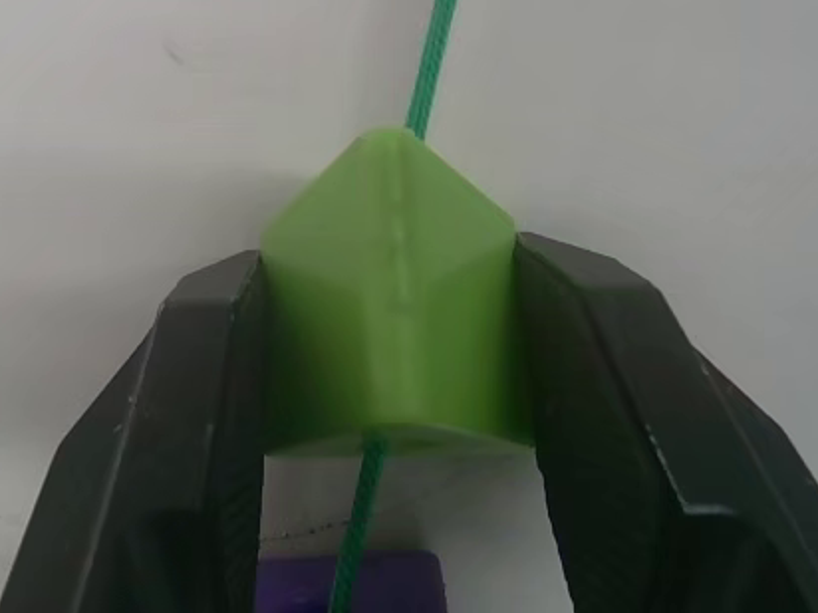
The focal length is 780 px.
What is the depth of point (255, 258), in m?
0.092
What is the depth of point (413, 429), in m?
0.076
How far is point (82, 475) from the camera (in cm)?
6.3
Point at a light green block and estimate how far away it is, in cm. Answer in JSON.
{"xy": [388, 258], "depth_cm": 7.9}
